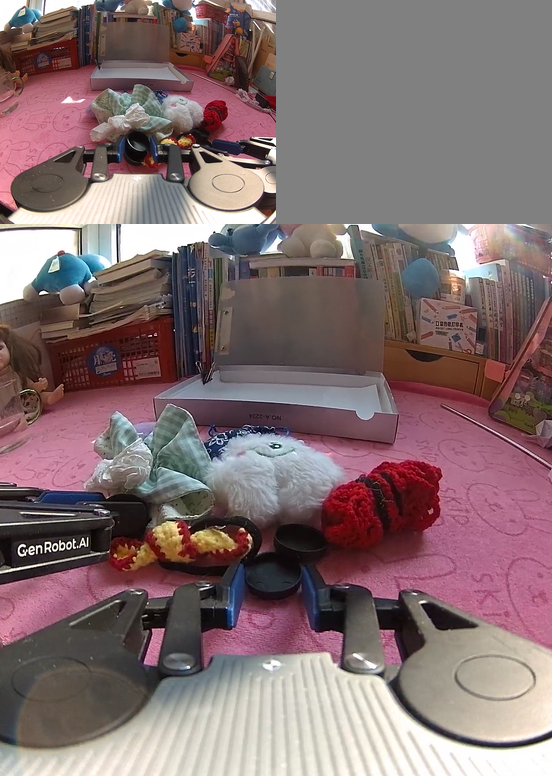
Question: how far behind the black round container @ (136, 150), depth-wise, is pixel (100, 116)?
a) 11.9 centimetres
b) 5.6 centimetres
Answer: b

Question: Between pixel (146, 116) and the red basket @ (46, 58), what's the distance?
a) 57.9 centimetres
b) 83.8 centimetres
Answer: a

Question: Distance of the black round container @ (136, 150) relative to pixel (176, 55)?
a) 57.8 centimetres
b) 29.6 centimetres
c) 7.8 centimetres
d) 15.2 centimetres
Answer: a

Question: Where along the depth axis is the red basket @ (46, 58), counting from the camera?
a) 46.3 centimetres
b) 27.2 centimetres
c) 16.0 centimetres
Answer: a

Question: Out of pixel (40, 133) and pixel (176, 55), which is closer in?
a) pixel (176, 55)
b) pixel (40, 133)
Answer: b

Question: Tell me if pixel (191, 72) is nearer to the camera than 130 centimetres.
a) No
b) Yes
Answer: b

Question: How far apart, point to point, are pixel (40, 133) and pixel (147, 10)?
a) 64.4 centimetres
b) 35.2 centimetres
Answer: a

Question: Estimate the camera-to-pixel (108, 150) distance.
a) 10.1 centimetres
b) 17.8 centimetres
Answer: a

